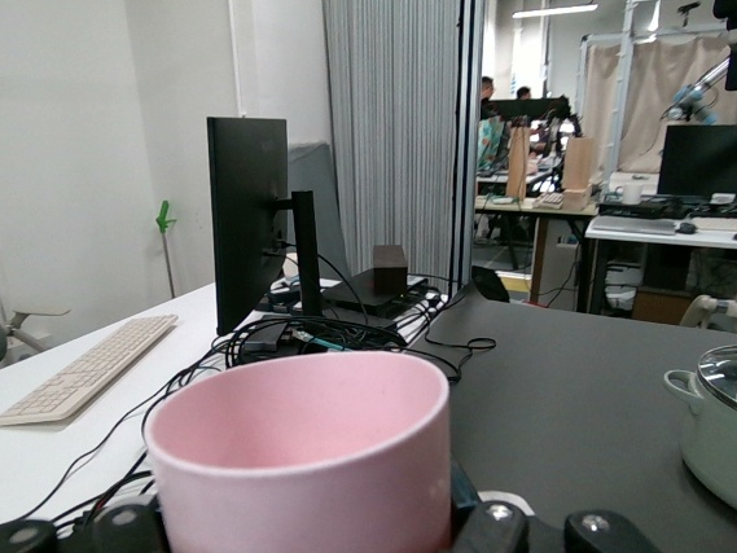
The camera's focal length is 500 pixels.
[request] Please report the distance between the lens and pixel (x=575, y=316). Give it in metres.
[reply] Around 1.198 m.
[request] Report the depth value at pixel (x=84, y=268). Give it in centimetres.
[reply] Close to 226.1 cm.
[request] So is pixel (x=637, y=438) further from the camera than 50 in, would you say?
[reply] no
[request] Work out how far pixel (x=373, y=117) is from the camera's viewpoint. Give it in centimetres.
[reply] I'd say 252.9 cm.
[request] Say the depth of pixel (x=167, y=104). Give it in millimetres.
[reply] I'd estimate 2373 mm.
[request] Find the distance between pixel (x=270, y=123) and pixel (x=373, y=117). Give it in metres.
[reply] That's roughly 1.648 m.
